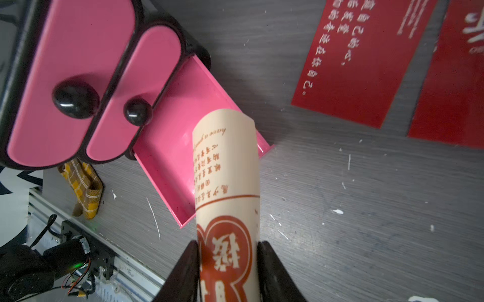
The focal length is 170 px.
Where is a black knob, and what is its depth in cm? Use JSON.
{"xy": [74, 97], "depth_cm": 13.7}
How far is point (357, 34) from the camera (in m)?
0.19
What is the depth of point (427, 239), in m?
0.17
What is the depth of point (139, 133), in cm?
23.7
